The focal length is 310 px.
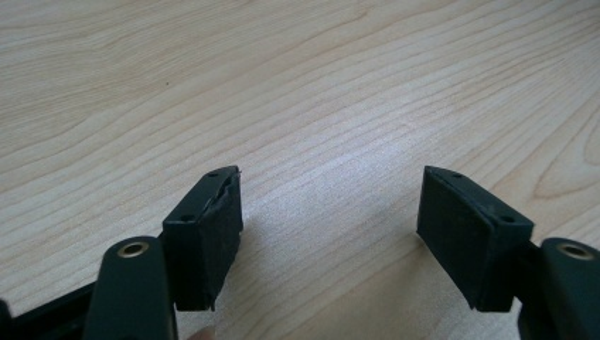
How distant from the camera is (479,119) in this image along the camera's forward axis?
0.445 ft

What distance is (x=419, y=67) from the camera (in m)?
0.154

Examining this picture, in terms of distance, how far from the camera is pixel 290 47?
6.38 inches

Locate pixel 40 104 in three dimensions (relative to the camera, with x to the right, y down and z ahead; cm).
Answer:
(-12.1, -3.1, 14.1)

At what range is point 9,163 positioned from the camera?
0.124m

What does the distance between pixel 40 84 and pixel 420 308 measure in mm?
192

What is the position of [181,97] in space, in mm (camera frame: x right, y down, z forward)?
(-55, -34, 144)

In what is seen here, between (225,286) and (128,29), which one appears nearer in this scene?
(225,286)

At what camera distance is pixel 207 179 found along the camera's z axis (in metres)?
0.085

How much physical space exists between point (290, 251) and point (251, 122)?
0.060m

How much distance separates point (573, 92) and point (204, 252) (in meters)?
0.177

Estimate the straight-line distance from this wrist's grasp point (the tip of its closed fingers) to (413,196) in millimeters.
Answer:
34

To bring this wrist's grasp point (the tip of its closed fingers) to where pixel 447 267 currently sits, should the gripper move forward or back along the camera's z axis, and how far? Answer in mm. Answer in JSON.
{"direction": "back", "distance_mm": 34}

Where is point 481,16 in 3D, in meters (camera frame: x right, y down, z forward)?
(0.105, -0.089, 0.176)

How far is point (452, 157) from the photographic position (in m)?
0.125

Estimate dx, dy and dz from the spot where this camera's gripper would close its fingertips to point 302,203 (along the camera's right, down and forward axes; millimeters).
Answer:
(-9, 5, 1)

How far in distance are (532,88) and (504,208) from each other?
0.368 feet

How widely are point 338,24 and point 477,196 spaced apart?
0.440 feet

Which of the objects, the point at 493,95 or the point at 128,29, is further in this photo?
the point at 128,29

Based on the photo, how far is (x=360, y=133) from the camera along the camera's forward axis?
0.132 m

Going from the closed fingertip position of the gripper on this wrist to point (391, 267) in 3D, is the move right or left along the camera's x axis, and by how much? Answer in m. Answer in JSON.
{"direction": "right", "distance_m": 0.021}

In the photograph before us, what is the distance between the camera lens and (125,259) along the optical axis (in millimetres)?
61

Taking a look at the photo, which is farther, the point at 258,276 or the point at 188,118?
the point at 188,118

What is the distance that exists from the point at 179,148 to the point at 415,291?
10.4 cm

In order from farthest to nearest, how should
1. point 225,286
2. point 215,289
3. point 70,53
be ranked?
point 70,53 → point 225,286 → point 215,289

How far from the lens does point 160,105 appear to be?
0.462 ft

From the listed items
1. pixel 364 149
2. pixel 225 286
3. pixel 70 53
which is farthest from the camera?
pixel 70 53
